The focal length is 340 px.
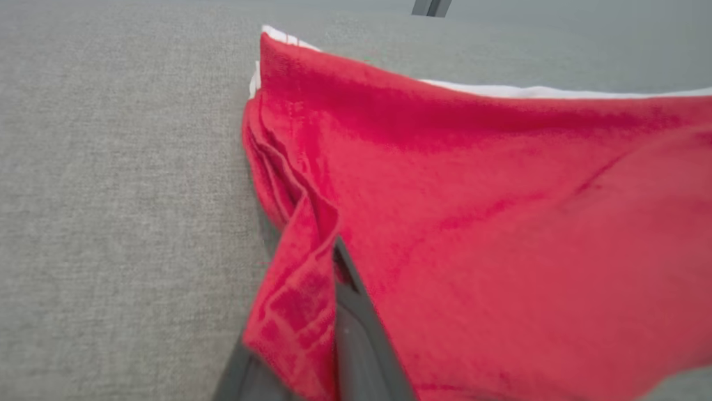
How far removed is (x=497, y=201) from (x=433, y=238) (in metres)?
0.03

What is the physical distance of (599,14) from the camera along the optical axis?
1.938 feet

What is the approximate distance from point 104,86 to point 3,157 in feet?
0.18

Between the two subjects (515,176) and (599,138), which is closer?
(515,176)

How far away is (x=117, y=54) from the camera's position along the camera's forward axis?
0.17 meters

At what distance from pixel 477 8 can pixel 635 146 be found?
467mm

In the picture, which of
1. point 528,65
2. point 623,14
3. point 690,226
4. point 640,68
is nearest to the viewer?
point 690,226

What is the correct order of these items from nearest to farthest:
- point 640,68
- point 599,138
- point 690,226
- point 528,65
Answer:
point 690,226
point 599,138
point 528,65
point 640,68

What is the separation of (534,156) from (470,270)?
66 mm

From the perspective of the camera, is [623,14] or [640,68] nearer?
[640,68]

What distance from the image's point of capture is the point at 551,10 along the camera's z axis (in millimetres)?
566

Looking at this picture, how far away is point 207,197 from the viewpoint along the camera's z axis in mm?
120

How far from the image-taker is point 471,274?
11.4 centimetres

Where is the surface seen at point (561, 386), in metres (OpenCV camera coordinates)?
(0.056, 0.051, 0.100)

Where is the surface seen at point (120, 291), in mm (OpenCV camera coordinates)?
(-70, 27, 95)

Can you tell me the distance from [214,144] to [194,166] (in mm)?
14

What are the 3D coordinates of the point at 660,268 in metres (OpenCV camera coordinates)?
(0.105, 0.023, 0.127)

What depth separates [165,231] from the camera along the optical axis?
109 millimetres

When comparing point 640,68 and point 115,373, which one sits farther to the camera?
point 640,68

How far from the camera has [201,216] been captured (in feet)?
0.38

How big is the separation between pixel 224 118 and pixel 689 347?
0.19 m

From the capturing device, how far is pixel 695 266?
0.425 feet

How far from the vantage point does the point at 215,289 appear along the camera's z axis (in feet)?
0.33
